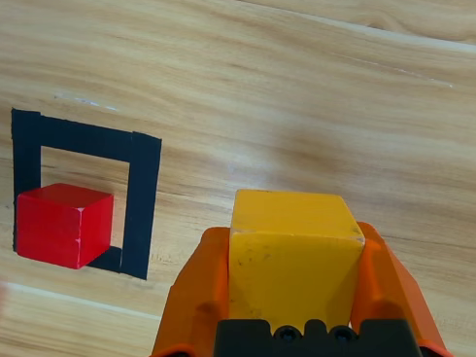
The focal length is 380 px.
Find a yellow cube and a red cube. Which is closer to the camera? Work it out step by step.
Yellow cube: at (296, 243), depth ≈ 12.1 cm
Red cube: at (63, 219), depth ≈ 22.2 cm
Depths: 12.1 < 22.2
Closer: yellow cube
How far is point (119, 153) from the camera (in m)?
0.250
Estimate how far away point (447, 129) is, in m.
0.228
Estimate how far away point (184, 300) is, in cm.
10.4
